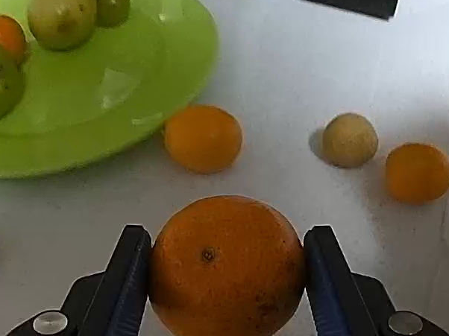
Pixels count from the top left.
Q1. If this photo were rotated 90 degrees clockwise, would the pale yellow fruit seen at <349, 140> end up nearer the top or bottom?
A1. Bottom.

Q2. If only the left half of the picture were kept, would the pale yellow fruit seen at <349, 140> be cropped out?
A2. Yes.

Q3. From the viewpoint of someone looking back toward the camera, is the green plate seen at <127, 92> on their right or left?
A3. Right.

